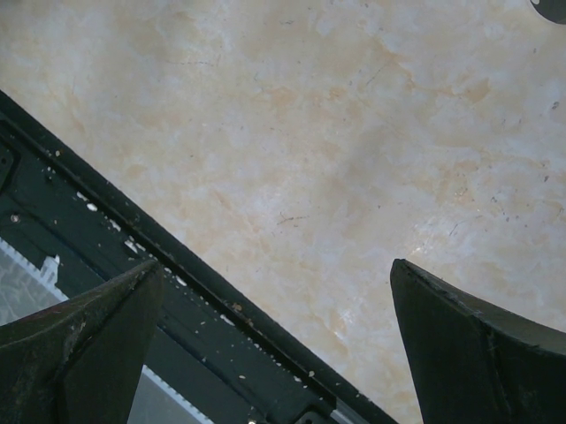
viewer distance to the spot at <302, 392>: 39.6 centimeters.
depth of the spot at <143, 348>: 12.8 centimeters.
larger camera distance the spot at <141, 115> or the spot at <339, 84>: The spot at <141, 115>.
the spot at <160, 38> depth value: 35.5 centimeters.
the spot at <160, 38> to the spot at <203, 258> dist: 21.5 centimeters.
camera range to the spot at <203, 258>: 39.4 centimeters.
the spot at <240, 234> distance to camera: 37.8 centimeters.
